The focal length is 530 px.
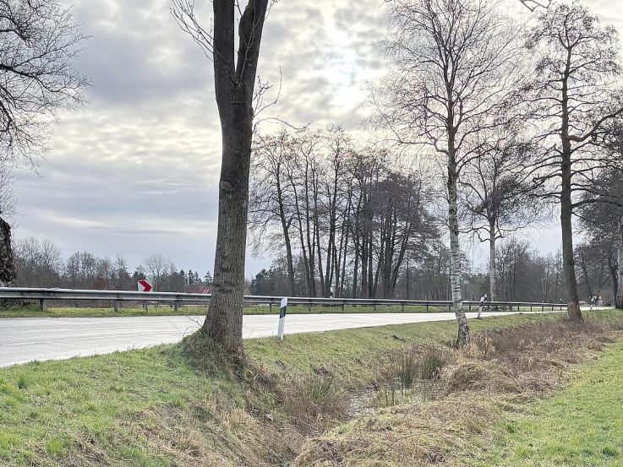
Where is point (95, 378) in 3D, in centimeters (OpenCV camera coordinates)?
(-275, 186, 705)

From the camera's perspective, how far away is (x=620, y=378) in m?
10.0

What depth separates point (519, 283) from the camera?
225 ft

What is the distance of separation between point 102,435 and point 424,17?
47.7 feet

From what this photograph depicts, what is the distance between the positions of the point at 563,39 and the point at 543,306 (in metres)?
30.8

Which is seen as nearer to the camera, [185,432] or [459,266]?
[185,432]

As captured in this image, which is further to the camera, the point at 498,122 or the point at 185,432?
the point at 498,122

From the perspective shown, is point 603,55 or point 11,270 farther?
point 603,55

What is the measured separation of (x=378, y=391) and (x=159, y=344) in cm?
449

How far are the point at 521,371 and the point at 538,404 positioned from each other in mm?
3074

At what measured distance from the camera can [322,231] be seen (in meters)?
41.4

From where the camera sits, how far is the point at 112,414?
240 inches

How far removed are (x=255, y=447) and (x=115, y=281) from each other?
6047 cm

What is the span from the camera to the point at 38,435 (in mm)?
5135

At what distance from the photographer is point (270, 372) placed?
9.49 metres

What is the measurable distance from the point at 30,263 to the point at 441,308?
37.8 metres

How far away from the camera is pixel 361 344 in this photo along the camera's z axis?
14.3m

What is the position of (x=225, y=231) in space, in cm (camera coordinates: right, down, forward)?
(-145, -3, 916)

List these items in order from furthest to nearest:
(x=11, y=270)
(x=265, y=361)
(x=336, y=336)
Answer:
(x=11, y=270) → (x=336, y=336) → (x=265, y=361)

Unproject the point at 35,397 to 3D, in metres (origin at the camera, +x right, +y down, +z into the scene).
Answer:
(-2.96, 1.76, 5.96)

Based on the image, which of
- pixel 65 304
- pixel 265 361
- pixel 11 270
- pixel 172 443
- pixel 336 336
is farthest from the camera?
pixel 65 304

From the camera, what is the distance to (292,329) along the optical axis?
14749 mm

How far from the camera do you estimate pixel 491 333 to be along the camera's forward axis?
64.5ft
